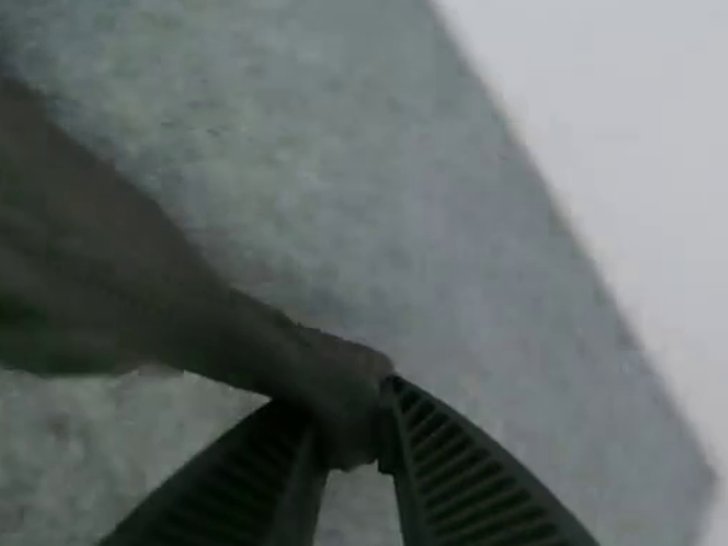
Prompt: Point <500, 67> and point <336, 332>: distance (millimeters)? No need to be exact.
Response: 216 mm

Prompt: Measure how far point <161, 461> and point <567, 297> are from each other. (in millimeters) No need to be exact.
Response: 315 mm

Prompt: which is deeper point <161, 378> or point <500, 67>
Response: point <500, 67>

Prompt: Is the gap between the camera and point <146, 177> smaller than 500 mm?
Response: yes

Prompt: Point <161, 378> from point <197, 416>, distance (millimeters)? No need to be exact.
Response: 24 mm

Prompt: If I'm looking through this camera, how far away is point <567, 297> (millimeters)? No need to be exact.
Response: 478 mm

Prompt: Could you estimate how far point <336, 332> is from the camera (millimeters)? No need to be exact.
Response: 347 mm

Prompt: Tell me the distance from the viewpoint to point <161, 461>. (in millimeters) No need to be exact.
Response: 286 mm

